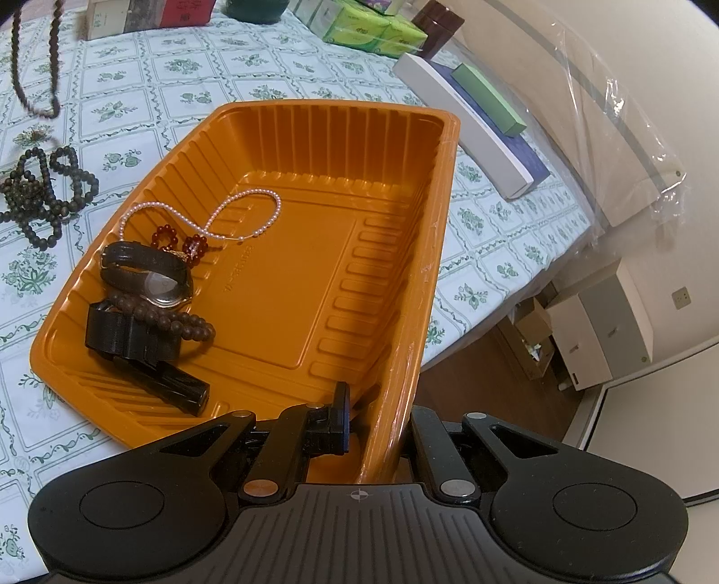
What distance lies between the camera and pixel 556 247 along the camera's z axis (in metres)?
0.59

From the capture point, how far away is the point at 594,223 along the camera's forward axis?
3.641ft

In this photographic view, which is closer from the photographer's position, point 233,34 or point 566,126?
point 233,34

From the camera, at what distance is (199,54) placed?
1.053ft

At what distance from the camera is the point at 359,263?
0.22 metres

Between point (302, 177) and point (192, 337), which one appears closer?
point (192, 337)

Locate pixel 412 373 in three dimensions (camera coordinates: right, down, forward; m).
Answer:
(0.019, 0.021, 0.115)

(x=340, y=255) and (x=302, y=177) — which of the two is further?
(x=302, y=177)

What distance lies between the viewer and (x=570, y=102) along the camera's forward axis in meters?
1.00

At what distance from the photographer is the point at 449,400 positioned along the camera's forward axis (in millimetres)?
964

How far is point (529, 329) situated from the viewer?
1158 millimetres

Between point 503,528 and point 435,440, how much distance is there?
35mm

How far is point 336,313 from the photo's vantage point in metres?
0.20

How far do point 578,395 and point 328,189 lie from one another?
1.60 meters

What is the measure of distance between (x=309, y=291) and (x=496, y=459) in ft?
0.53

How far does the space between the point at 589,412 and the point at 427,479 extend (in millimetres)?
1588

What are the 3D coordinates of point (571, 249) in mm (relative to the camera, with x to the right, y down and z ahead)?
(531, -156, 711)
